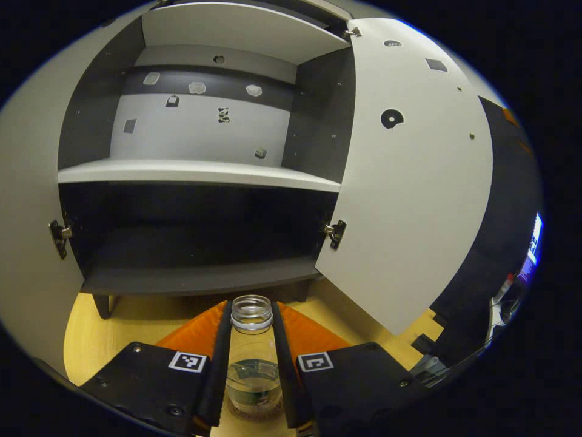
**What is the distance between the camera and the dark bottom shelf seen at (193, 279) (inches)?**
Roughly 11 in.

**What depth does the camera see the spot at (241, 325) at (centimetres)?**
Roughly 11 cm.

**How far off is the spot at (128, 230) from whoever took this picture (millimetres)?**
Roughly 336 mm.

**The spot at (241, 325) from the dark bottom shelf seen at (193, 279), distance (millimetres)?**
Roughly 213 mm.

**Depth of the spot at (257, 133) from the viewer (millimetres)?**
Roughly 477 mm.

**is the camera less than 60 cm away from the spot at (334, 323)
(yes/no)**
Yes.

